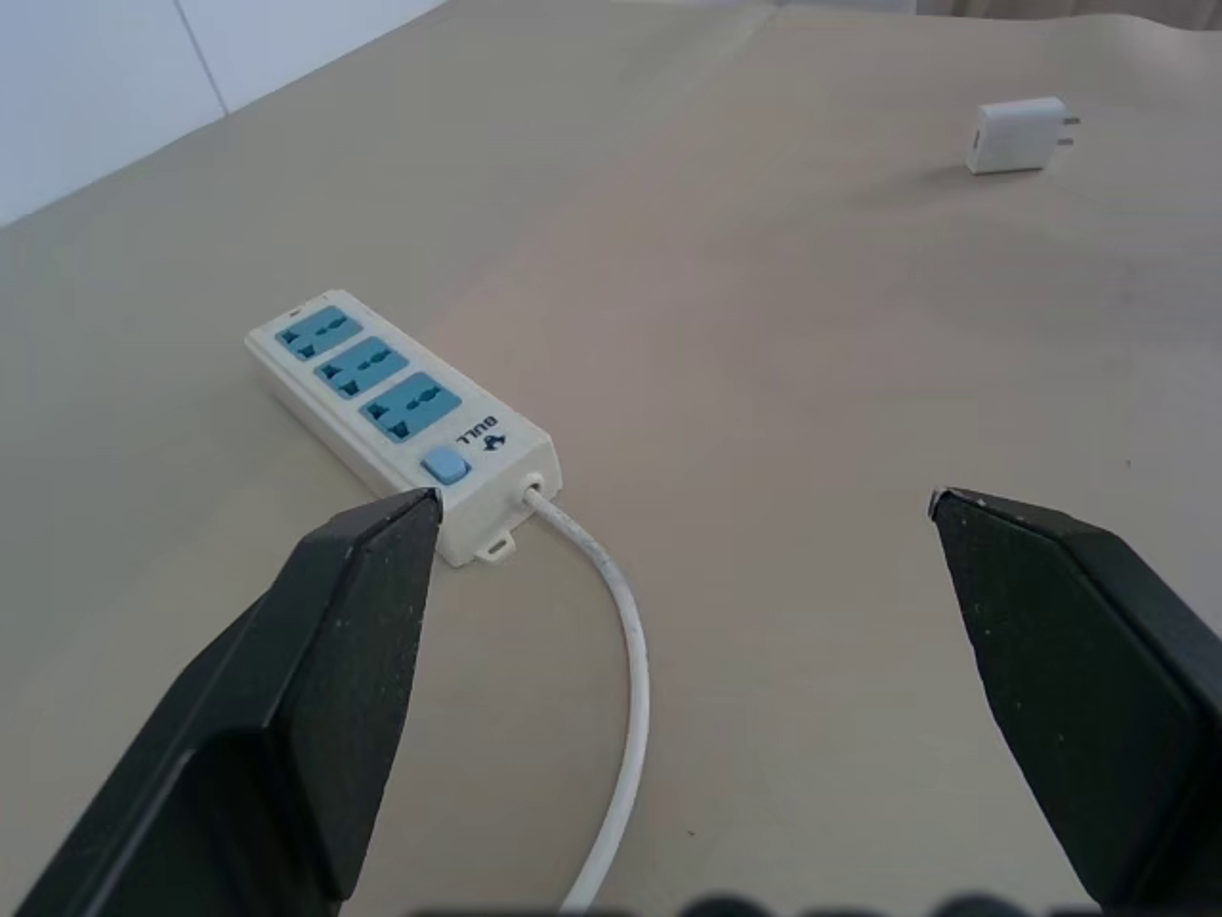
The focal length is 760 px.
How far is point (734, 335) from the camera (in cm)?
37.6
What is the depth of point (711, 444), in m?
0.33
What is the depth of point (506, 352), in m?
0.38
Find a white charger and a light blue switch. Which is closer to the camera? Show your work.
White charger: at (1016, 138), depth ≈ 45.0 cm
Light blue switch: at (443, 463), depth ≈ 27.2 cm
Compare the depths: 27.2 < 45.0
Closer: light blue switch
